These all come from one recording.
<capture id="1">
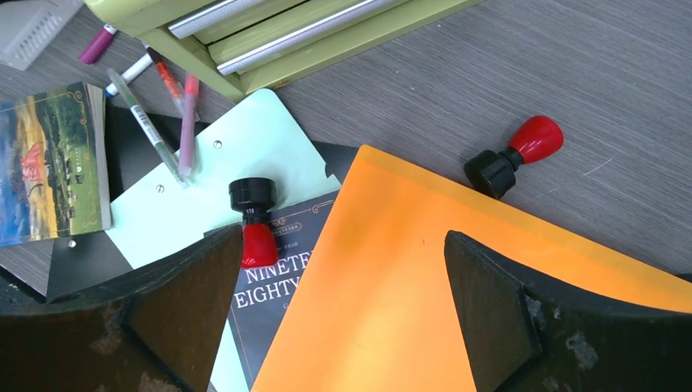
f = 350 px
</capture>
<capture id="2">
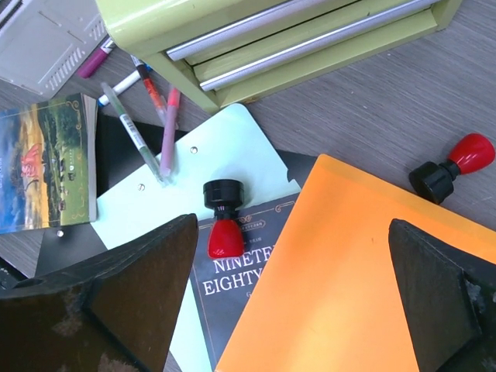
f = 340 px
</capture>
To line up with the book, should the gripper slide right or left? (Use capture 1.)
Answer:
Left
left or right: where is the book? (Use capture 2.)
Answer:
Right
